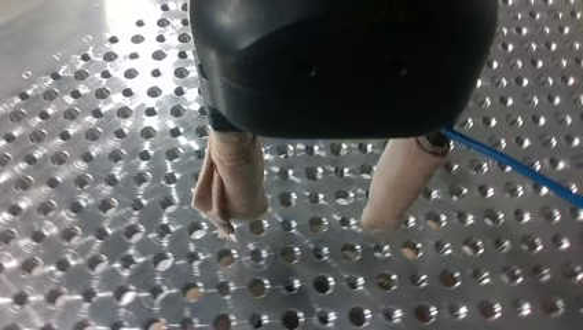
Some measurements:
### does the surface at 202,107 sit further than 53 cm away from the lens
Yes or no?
No

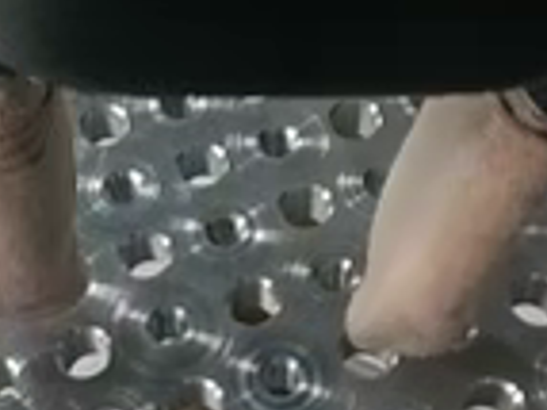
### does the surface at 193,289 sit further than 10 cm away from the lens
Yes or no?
Yes

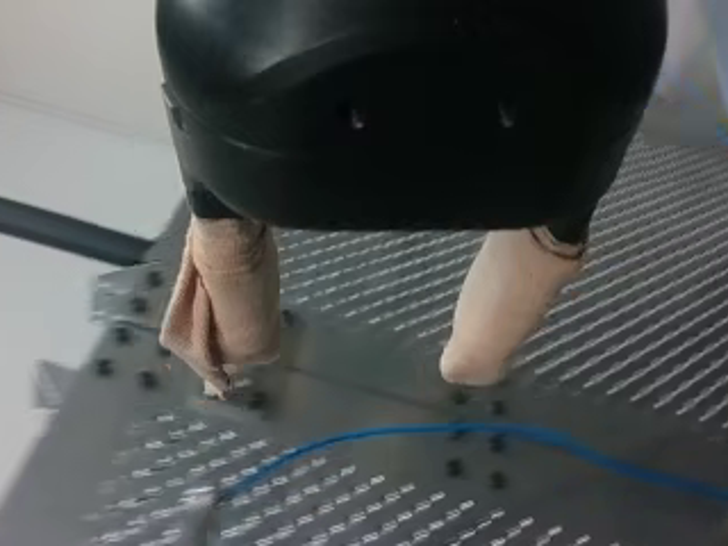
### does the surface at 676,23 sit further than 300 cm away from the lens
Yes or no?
No

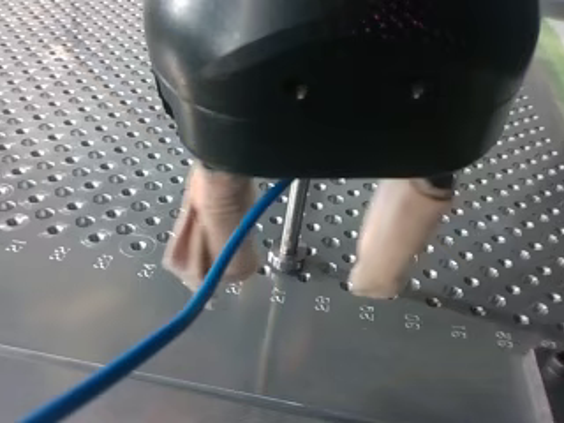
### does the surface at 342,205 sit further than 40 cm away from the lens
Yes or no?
No

